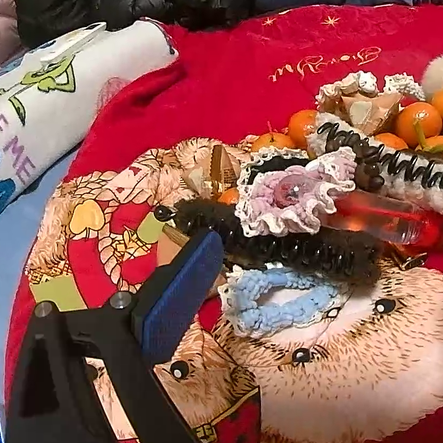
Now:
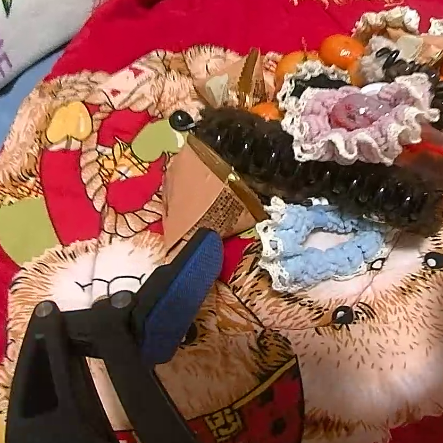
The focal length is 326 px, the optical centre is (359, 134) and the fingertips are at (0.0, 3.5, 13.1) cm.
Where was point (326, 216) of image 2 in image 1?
[284, 276]
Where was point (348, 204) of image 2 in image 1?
[298, 265]
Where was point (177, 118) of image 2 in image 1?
[159, 211]
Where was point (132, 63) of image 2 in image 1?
[132, 162]
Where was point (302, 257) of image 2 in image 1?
[254, 310]
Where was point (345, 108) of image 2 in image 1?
[282, 188]
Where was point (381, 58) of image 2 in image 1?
[323, 134]
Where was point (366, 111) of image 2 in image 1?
[301, 188]
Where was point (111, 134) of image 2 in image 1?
[120, 223]
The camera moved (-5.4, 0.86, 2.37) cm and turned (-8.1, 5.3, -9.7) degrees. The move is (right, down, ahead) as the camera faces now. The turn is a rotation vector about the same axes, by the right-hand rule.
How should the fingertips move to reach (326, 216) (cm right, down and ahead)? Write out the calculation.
Same point in image 1: (284, 276)
Lens distortion: too large to triangulate
Depth ≈ 14.6 cm
Right of the camera = (x - centre x) * depth / focal length = (326 - 359) * 14.6 / 326 = -1.5 cm
Down from the camera = (y - centre y) * depth / focal length = (216 - 134) * 14.6 / 326 = 3.7 cm
From the fingertips = (right, down, depth) - fingertips = (-1.5, 3.7, 14.6) - (0.0, 3.5, 13.1) = (-1.5, 0.2, 1.5) cm
Between the fingers? maybe
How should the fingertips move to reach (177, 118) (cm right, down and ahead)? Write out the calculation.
Same point in image 1: (159, 211)
Lens distortion: too large to triangulate
Depth ≈ 12.5 cm
Right of the camera ≈ -7.8 cm
Down from the camera ≈ -0.7 cm
From the fingertips = (right, down, depth) - fingertips = (-7.8, -0.7, 12.5) - (0.0, 3.5, 13.1) = (-7.8, -4.2, -0.6) cm
Between the fingers? no
